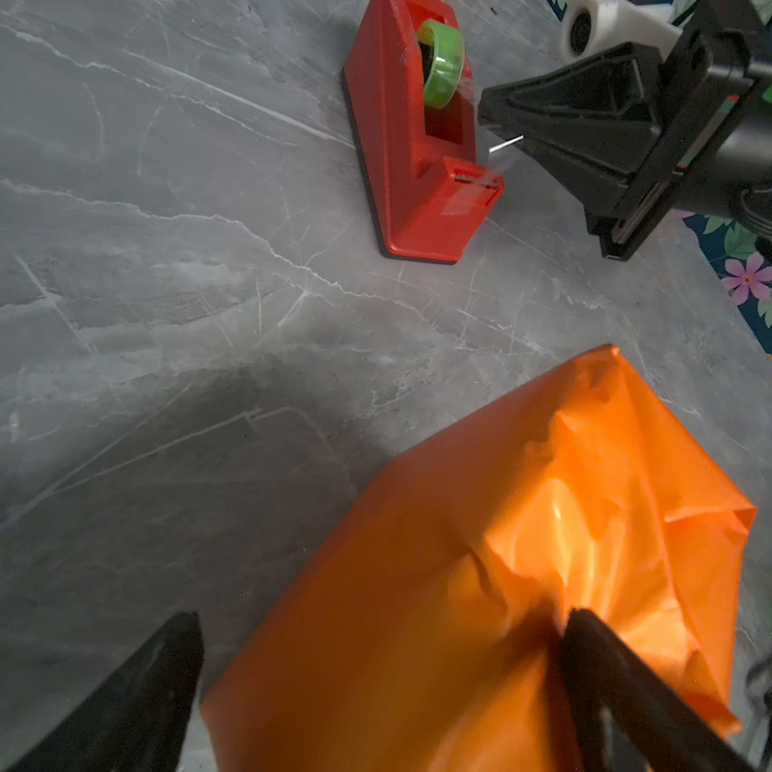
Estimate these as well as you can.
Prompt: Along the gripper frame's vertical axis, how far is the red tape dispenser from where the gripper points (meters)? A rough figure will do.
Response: 0.13 up

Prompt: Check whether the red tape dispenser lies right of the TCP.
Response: Yes.

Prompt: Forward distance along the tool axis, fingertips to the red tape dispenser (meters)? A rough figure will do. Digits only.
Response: 0.24

